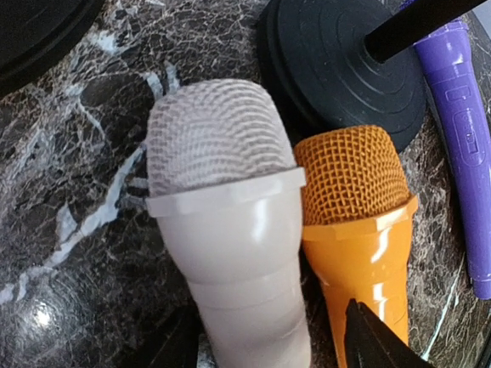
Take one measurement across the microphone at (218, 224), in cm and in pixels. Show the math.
True size ≈ 3.9 cm
Edge pixels: (160, 227), (301, 222)
Size in the image = √((301 - 160)² + (227 - 222)²) = 141 px
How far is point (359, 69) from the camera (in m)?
0.13
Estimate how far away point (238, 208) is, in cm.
6.8
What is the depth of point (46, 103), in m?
0.09
